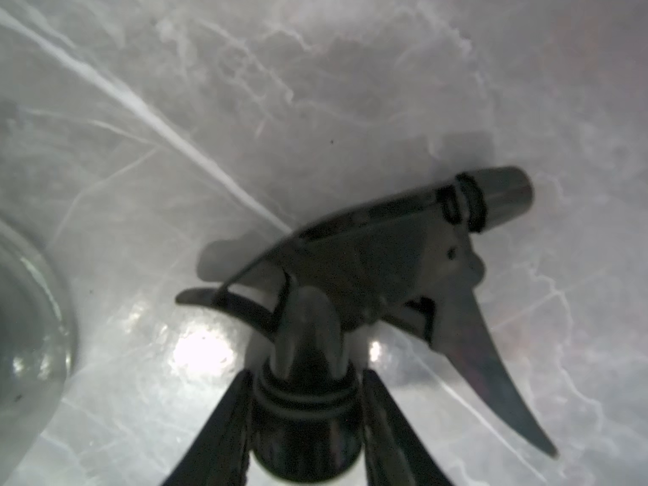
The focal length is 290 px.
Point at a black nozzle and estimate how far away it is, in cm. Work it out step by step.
Position in the image: (499, 192)
Endpoints: (491, 168), (504, 222)
Size in the image = sqrt((504 - 491)^2 + (222 - 168)^2) = 56 px
True size ≈ 1.4 cm
Distance from the camera = focal length * true size / size in the image = 290 * 1.4 / 56 = 7.2 cm
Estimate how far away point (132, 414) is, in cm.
9.9
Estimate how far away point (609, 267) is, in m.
0.092
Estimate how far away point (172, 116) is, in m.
0.079
